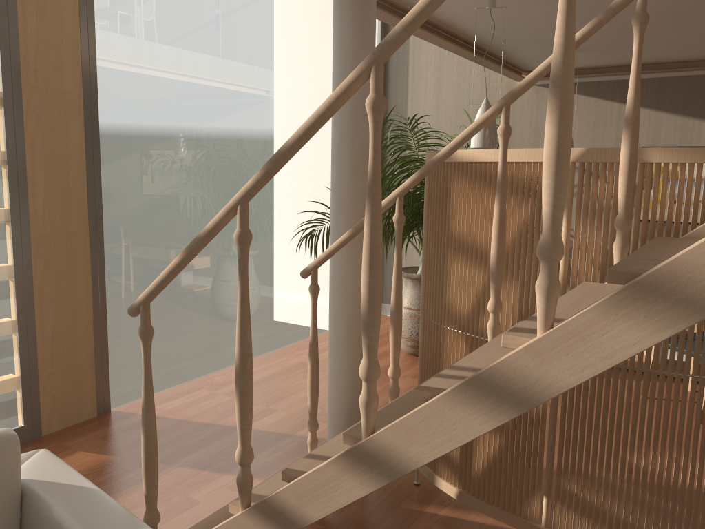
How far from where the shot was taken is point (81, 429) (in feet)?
11.9

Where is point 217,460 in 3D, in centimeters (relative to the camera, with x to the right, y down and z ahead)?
(-72, 105, 327)

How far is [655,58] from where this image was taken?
15.8 feet

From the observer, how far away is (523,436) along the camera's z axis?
2.46 meters

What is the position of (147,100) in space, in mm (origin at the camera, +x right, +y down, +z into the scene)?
(-1321, -1059, 3937)

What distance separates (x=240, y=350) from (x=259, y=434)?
204 cm

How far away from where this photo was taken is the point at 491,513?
2590mm

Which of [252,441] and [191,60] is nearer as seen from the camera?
[252,441]

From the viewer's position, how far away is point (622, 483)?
2.27m

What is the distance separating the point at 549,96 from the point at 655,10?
9.30 ft

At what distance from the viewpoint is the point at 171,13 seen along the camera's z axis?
4032 millimetres

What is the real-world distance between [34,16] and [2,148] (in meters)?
0.73

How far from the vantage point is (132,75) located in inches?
150

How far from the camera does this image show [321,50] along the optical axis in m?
5.46

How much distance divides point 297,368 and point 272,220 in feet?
4.09

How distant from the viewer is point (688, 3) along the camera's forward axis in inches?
130

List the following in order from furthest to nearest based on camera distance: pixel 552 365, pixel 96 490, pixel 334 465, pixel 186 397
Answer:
pixel 186 397
pixel 96 490
pixel 334 465
pixel 552 365

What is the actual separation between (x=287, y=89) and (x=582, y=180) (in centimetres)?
340

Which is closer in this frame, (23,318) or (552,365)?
(552,365)

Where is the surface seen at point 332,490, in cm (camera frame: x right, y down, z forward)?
(-5, 59, 159)

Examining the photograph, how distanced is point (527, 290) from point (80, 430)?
275cm

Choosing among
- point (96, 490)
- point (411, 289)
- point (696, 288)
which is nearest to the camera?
point (696, 288)

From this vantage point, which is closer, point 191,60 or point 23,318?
point 23,318
